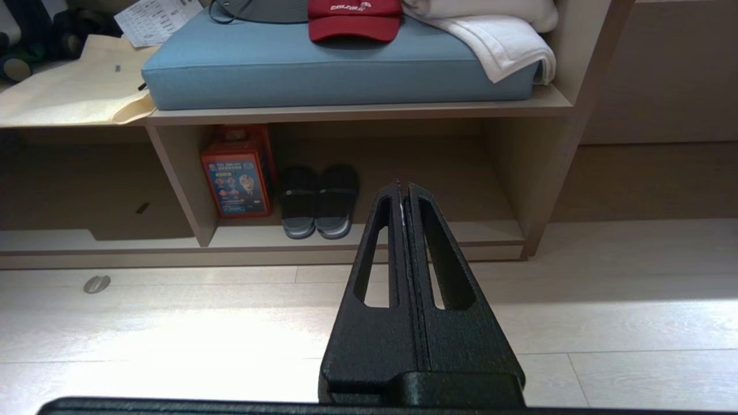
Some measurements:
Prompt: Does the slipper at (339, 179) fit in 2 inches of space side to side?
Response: No

